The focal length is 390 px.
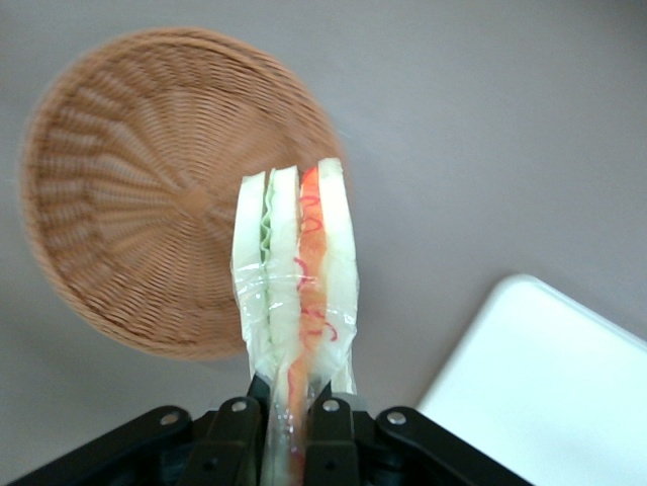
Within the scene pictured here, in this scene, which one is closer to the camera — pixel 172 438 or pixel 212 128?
pixel 172 438

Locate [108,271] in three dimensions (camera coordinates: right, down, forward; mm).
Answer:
(-219, 24, 392)

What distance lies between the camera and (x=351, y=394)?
0.413 ft

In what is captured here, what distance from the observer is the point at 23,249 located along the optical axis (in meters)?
0.408

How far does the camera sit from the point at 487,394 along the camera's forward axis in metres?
0.444

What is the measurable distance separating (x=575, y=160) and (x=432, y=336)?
238 mm

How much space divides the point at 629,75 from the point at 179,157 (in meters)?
0.456

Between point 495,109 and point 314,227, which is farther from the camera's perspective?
point 495,109

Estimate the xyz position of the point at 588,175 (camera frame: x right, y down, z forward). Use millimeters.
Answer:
(275, -76, 407)

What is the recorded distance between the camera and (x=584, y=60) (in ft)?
1.275

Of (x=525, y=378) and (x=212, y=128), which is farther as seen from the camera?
(x=525, y=378)

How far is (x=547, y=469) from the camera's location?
459 mm

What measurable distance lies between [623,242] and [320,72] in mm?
367

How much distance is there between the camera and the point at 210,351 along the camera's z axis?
0.373 metres

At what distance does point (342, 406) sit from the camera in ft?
0.380

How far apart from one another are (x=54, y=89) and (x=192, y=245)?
0.176 m

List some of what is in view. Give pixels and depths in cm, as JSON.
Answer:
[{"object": "sandwich", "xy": [297, 272], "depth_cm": 14.7}, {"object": "empty basket", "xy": [130, 213], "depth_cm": 39.1}]

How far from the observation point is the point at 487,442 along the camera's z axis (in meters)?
0.453
